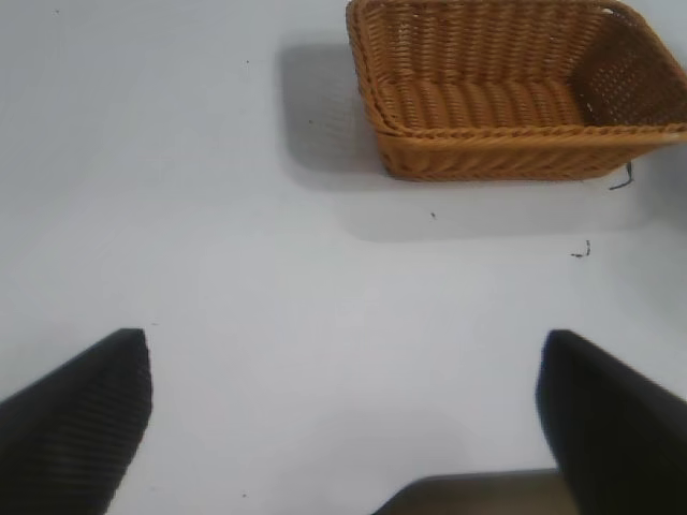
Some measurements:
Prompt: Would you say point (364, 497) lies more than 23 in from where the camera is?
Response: No

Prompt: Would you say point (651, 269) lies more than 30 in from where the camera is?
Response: No

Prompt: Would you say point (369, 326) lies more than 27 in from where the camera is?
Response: No

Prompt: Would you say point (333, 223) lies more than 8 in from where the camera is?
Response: Yes

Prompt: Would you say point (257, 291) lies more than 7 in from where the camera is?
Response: Yes

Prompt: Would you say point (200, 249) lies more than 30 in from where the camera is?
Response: No

